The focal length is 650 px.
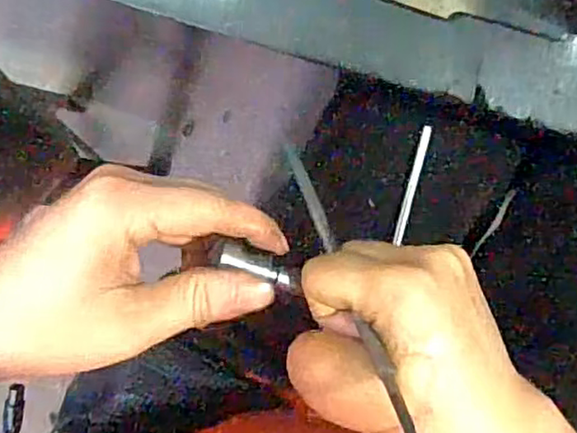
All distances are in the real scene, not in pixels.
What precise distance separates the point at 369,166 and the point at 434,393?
17.2 cm

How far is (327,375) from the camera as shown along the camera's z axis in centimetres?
24.6

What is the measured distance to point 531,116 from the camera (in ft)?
1.04

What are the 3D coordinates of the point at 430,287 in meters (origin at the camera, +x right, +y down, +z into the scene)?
(0.051, 0.025, 0.237)

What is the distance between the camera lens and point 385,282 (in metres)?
0.24

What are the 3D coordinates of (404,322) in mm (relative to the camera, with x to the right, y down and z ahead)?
(41, 37, 236)

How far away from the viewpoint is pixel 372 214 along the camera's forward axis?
388 millimetres

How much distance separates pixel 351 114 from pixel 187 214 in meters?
0.17

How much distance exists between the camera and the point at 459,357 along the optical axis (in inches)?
9.56

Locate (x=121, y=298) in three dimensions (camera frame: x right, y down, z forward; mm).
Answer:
(-59, 28, 232)

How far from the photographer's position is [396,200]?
1.263 feet

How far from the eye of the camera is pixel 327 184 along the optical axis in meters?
0.39

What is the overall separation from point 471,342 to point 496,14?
6.36 inches

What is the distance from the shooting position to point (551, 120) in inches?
12.51

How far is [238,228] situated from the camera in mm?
248
